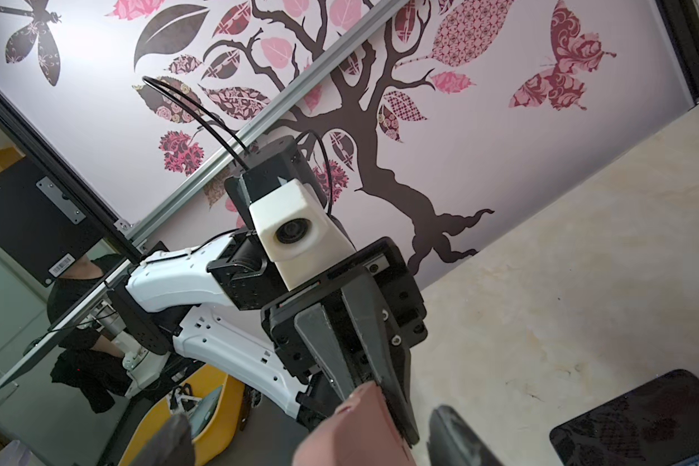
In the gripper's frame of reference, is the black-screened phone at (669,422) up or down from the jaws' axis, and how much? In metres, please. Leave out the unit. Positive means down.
0.232
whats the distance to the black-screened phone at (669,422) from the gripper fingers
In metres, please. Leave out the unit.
0.442
